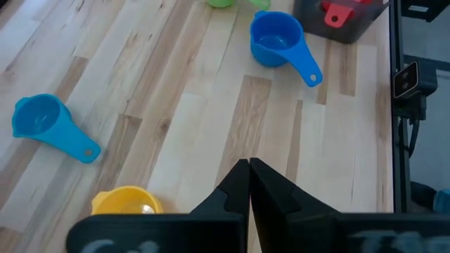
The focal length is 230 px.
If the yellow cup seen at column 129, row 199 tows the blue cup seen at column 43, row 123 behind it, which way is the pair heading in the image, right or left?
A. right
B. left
A. right
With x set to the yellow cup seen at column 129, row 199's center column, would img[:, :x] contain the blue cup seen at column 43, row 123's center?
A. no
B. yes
B. yes
